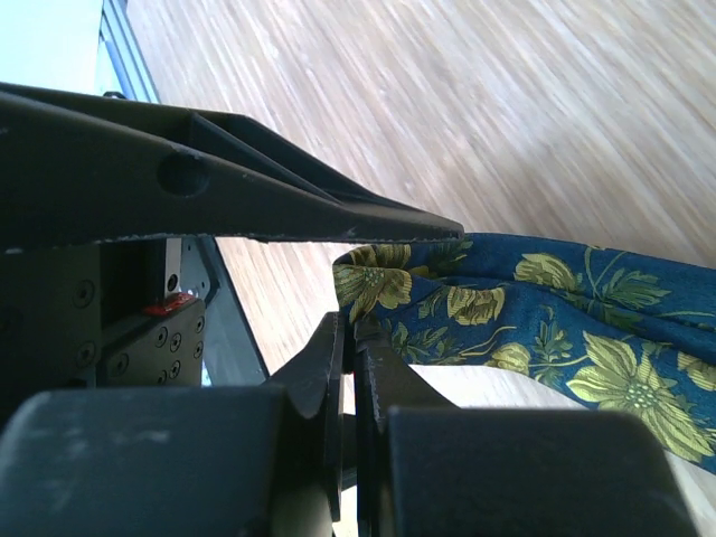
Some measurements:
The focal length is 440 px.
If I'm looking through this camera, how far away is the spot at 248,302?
Around 35.4 cm.
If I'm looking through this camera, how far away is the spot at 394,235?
Around 11.1 cm.
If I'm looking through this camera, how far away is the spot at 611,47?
Around 13.7 cm.
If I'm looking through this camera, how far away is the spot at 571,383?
Around 14.9 cm.
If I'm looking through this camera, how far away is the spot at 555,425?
Around 3.3 cm.
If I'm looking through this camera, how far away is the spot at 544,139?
Around 15.7 cm.
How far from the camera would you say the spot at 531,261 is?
Around 15.1 cm.
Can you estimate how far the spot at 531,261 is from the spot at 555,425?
Around 12.7 cm.
